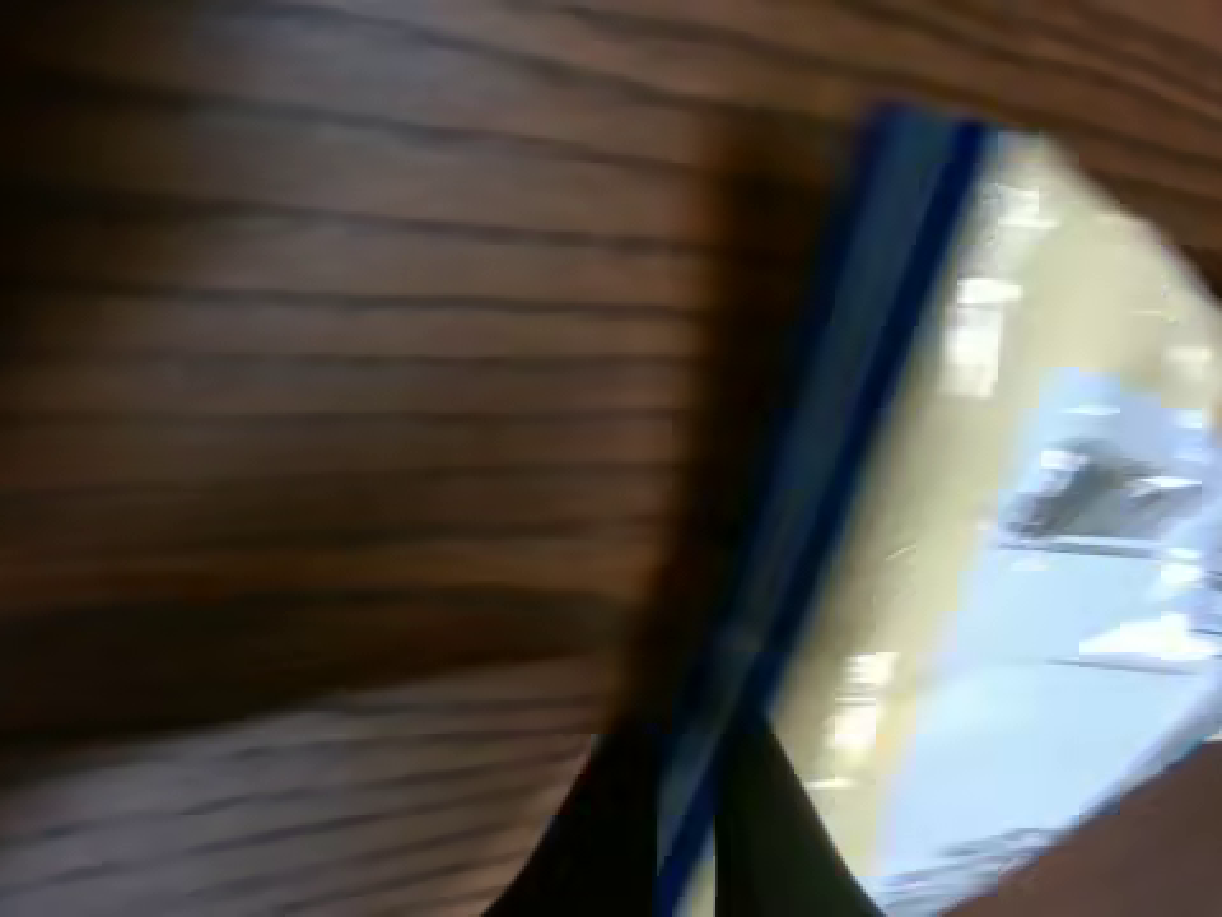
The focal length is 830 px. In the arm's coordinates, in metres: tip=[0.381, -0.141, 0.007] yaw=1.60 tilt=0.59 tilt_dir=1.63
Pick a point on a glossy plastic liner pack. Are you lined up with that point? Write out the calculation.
Glossy plastic liner pack: pixel (1088, 467)
Going straight down, the gripper lands at: (603, 680)
Offset right in the image: about 0.068 m
Offset up in the image: about 0.021 m
Image right, in the arm's axes = (cos(yaw), sin(yaw)) = (cos(1.60), sin(1.60)) = (-0.029, 1.000)
Image up, in the arm's axes = (-sin(yaw), cos(yaw)) = (-1.000, -0.029)
Move = offset right * image right + offset up * image up = 0.068 * (-0.029, 1.000) + 0.021 * (-1.000, -0.029) = (-0.023, 0.067) m
Target = tip + move = (0.381, -0.141) + (-0.023, 0.067) = (0.358, -0.074) m
Length of the move = sqrt((-0.023)^2 + 0.067^2) = 0.071 m
Lined up (within 0.02 m)? 0.071 >= 0.02, so no
